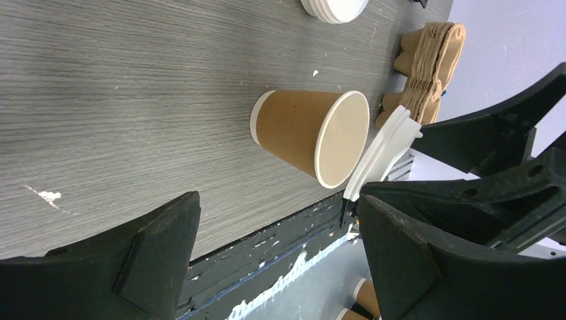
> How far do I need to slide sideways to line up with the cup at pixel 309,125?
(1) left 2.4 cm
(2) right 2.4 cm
2
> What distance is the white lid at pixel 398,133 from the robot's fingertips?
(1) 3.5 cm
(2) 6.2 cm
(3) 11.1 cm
3
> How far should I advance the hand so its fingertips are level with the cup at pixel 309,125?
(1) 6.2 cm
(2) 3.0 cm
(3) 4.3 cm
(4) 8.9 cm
4
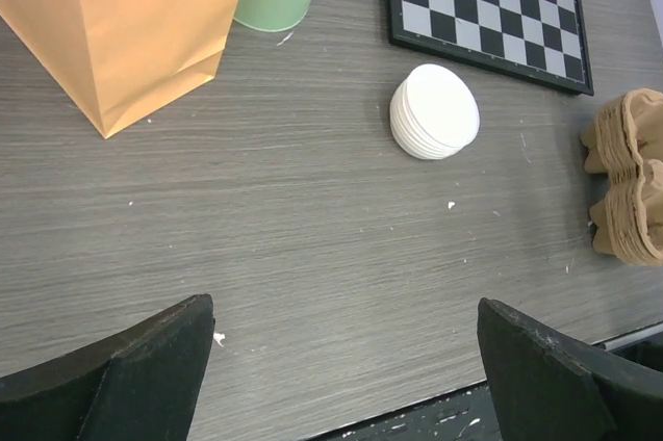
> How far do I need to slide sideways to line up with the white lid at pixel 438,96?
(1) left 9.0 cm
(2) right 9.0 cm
2
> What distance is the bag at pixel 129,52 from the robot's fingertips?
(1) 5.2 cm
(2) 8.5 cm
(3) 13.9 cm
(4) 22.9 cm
4
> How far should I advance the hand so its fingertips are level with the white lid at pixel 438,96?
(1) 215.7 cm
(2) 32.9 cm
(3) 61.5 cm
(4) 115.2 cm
2
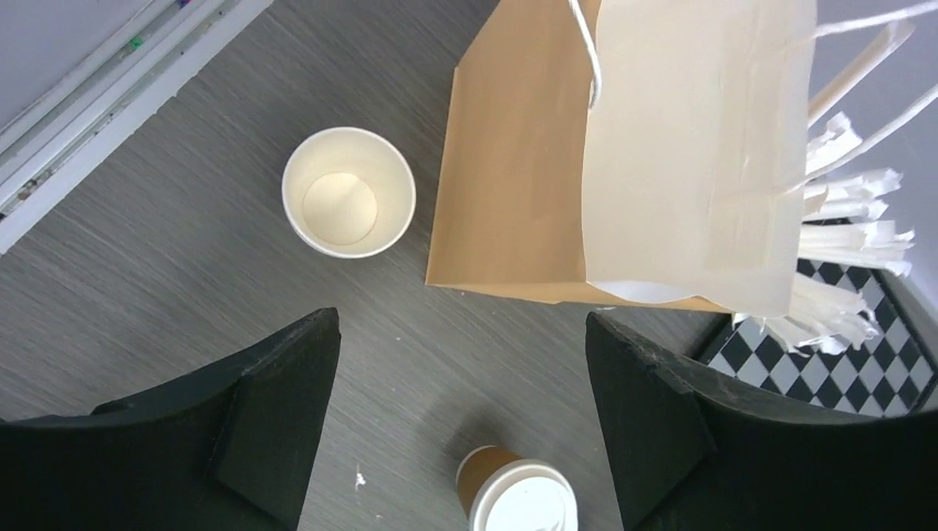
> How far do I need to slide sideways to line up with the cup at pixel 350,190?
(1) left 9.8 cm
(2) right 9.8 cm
1
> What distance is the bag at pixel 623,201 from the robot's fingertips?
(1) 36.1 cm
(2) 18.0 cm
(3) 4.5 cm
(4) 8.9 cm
4
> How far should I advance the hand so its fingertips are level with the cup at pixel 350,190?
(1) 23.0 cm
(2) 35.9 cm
1
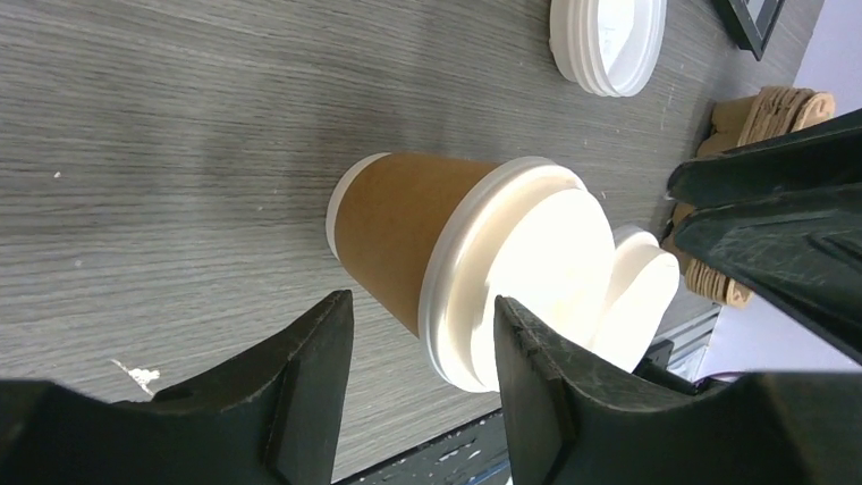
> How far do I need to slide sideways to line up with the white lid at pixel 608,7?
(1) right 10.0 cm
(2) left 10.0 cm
1
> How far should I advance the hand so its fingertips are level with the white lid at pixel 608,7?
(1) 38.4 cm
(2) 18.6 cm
2
